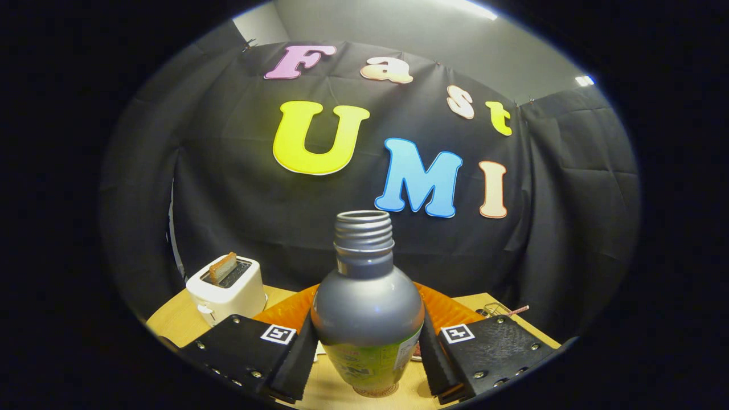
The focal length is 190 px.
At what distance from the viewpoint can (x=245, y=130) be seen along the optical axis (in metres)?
0.481

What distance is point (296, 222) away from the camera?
56.0 cm

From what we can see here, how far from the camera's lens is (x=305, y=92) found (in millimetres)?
523

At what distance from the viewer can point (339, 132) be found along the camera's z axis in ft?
1.827

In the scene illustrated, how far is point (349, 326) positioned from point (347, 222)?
0.061m

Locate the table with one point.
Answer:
(171, 324)

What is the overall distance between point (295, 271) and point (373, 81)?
34.89 inches

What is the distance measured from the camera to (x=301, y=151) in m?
0.535

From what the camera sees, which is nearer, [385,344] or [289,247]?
[385,344]

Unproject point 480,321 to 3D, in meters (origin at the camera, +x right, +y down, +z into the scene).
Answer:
(0.058, 0.065, 0.067)

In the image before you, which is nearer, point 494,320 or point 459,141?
point 494,320

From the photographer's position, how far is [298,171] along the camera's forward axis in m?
0.539

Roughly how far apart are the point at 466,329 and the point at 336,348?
0.072m

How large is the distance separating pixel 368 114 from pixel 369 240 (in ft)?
2.097

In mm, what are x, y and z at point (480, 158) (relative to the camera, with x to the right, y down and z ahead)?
(501, -275, 697)

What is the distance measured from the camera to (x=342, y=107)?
1.817 ft

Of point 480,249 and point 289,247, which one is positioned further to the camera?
point 480,249

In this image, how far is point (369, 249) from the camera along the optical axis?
0.088 meters

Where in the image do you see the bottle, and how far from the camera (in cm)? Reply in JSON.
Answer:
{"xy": [367, 318], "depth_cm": 7.6}
